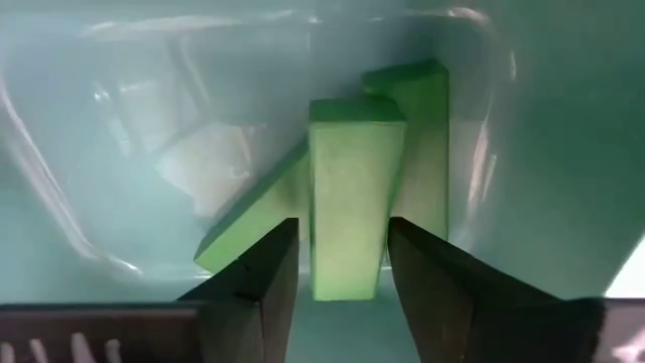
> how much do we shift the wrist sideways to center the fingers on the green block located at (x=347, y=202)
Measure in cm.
left by 0.3
